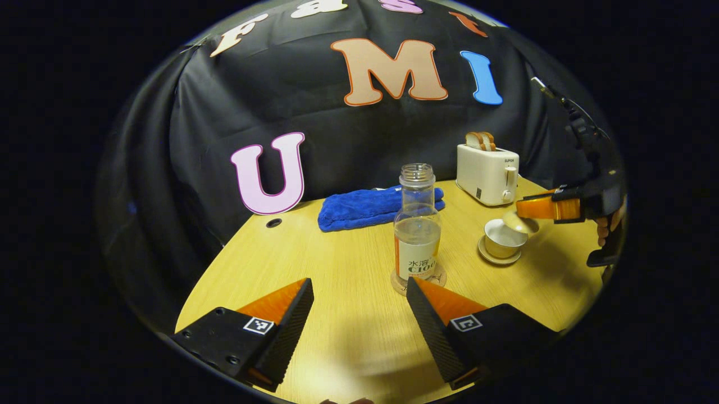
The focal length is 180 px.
What depth would a depth sensor at the camera report for the surface at (336, 85) in centimeters? Reply in plain English. -> 41.9 cm, roughly.
What depth would a depth sensor at the camera report for the surface at (287, 108) in centimeters? Reply in plain English. -> 44.7 cm, roughly.
What depth would a depth sensor at the camera report for the surface at (463, 87) in centimeters? Reply in plain English. -> 39.7 cm, roughly.
What depth would a depth sensor at the camera report for the surface at (469, 249) in centimeters? Reply in plain English. -> 27.0 cm, roughly.
